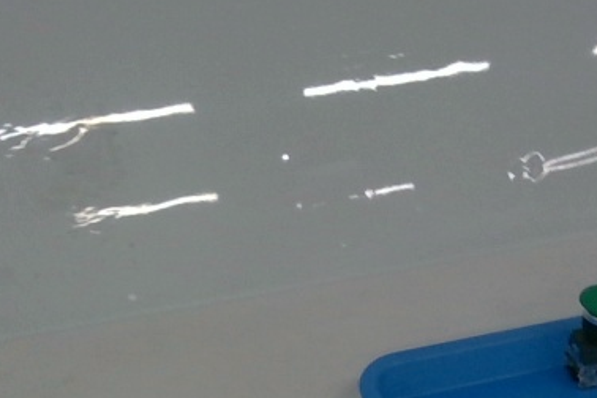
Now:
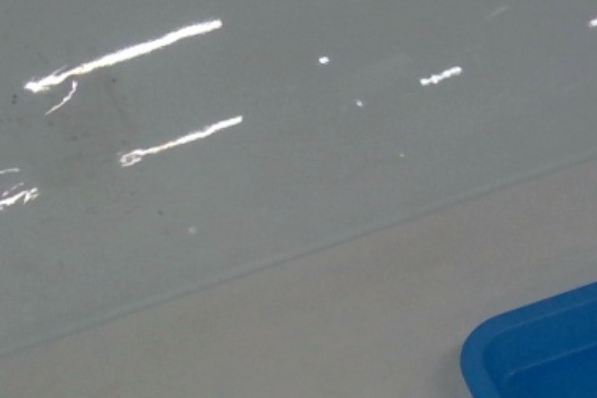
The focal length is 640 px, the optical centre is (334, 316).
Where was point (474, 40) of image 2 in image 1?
[404, 152]
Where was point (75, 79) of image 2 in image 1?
[82, 127]
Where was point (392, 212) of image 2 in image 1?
[324, 275]
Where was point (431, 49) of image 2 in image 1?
[371, 153]
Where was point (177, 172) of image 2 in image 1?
[152, 215]
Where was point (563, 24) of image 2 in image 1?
[472, 152]
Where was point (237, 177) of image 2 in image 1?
[202, 227]
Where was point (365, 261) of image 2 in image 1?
[297, 309]
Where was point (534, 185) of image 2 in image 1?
[439, 270]
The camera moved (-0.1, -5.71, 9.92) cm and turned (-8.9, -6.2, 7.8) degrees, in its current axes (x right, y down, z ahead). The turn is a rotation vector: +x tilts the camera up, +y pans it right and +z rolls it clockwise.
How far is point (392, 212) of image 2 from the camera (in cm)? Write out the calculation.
Same point in image 1: (324, 275)
Lens distortion: small
With the camera's turn undone = (324, 275) rotated by (8.9, 6.2, -7.8) degrees = (381, 170)
Disparity in y = 170 − 212 = -42 px
Pixels from centre = 170 − 316 = -146 px
Depth = (focal length × move down − pixels from centre × move ahead) ÷ disparity = (640 × (-5.71) − (-146) × 9.92) ÷ (-42) = (-3654.4 − (-1448.32)) ÷ (-42) = -2206.08 ÷ (-42) = 52.5 cm
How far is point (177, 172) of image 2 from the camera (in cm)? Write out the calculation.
Same point in image 1: (152, 215)
Lens distortion: small
With the camera's turn undone = (152, 215) rotated by (8.9, 6.2, -7.8) degrees = (201, 136)
Disparity in y = 136 − 172 = -36 px
Pixels from centre = 136 − 316 = -180 px
Depth = (focal length × move down − pixels from centre × move ahead) ÷ disparity = (640 × (-5.71) − (-180) × 9.92) ÷ (-36) = (-3654.4 − (-1785.6)) ÷ (-36) = -1868.8 ÷ (-36) = 51.9 cm
